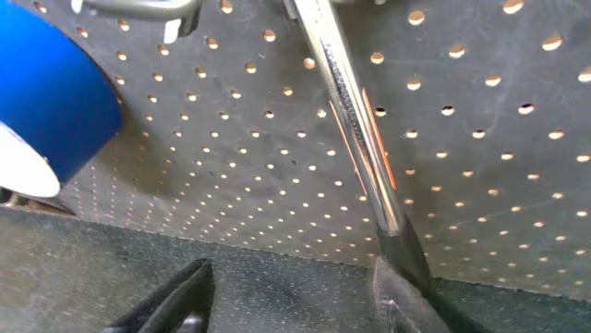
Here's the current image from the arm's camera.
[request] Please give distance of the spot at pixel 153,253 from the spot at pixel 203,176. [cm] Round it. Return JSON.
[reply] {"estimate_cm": 18}
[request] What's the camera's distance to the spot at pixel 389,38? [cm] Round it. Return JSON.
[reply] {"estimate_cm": 10}
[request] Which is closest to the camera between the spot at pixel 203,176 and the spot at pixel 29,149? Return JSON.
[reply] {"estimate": "spot at pixel 29,149"}
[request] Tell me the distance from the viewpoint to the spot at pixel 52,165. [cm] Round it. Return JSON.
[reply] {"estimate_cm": 14}
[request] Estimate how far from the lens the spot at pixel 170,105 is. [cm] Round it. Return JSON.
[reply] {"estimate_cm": 16}
